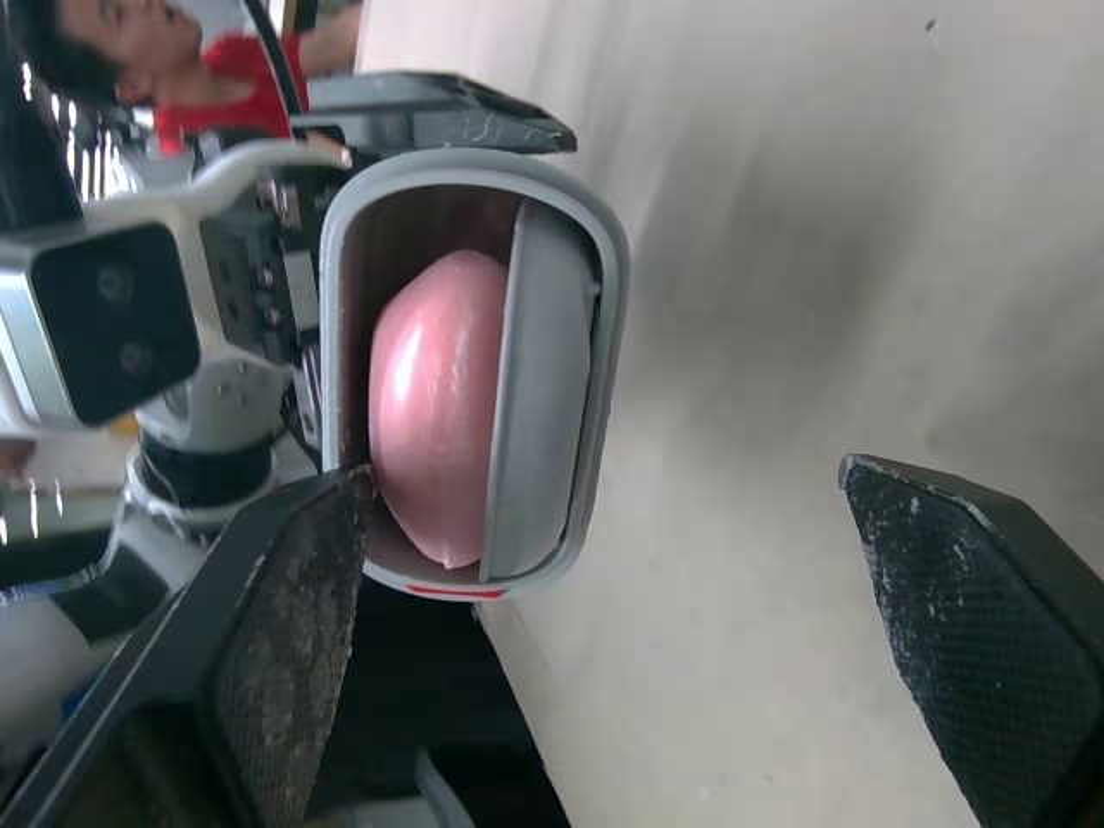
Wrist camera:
Estimate, in the real 3D scene, the distance from the grey lid to the pink soap bar. Give it in mm.
Answer: 15
Longest side of the pink soap bar — how long in mm?
Answer: 42
